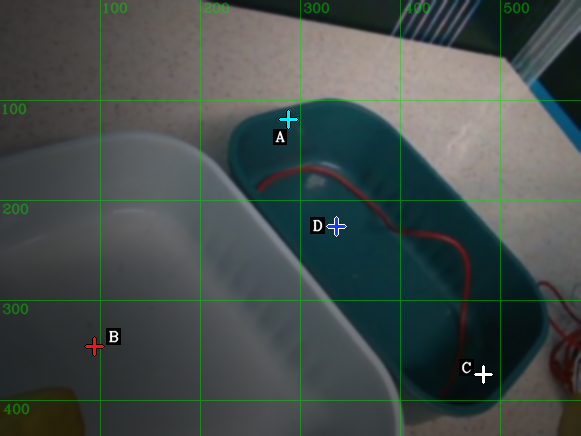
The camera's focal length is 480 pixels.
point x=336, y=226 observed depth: 40 centimeters
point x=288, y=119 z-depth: 37 centimeters
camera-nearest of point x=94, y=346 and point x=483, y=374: point x=94, y=346
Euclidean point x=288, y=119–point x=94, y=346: 21 centimeters
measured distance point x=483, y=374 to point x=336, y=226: 16 centimeters
